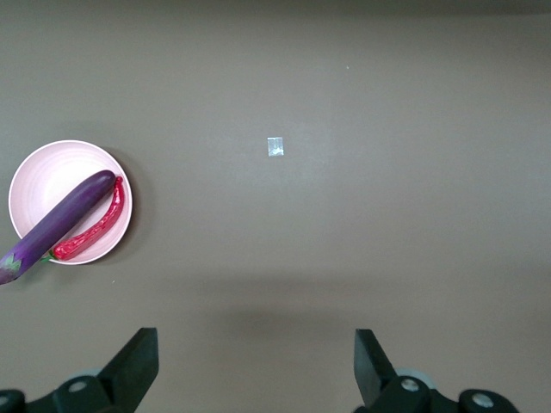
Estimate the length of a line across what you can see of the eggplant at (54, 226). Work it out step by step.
Physical size: about 3.7 cm
Edges: (45, 217), (63, 235)
Size in pixels = sqrt((63 - 45)^2 + (235 - 217)^2) = 25 px
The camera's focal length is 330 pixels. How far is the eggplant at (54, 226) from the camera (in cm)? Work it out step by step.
Depth = focal length * physical size / size in pixels = 330 * 3.7 / 25 = 48.8 cm
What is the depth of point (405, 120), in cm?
53.1
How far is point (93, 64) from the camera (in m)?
0.54
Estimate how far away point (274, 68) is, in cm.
53.5
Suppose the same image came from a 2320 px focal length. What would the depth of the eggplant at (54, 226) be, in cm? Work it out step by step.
Depth = focal length * physical size / size in pixels = 2320 * 3.7 / 25 = 343.4 cm
